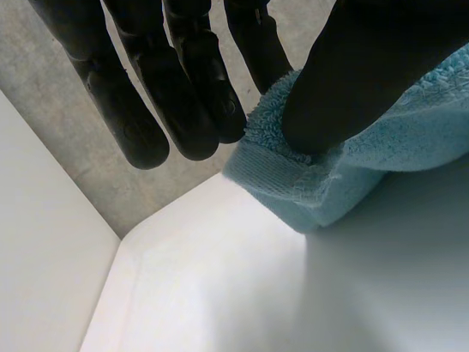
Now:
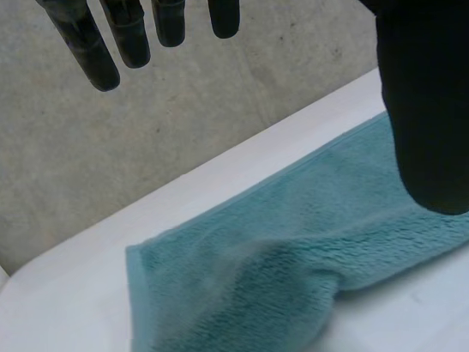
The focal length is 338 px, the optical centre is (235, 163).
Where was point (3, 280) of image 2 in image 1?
[116, 242]
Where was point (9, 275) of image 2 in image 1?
[120, 238]
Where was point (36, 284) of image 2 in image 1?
[150, 244]
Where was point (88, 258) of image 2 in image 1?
[197, 218]
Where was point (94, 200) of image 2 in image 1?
[190, 165]
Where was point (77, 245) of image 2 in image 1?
[180, 208]
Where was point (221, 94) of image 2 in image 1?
hidden
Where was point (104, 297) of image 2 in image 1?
[228, 251]
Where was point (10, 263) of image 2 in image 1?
[120, 227]
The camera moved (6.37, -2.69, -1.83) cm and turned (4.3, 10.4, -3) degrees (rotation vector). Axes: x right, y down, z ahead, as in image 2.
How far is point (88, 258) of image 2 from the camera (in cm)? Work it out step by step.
In image 1: (197, 218)
Lens distortion: small
Without the rotation = (197, 218) rotated by (-4.3, -10.4, 3) degrees = (128, 243)
Parallax in x = 128 - 88 = 40 px
Pixels from centre = 128 - 235 = -107 px
Depth = (focal length · move right - pixels from centre · move ahead) / parallax = (338 · 6.37 - (-107) · (-1.83)) / 40 = (2153.06 - 195.81) / 40 = 1957.25 / 40 = 48.9 cm
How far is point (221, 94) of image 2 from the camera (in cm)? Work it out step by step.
In image 1: hidden, so can't triangulate
Estimated depth ≈ 67.0 cm
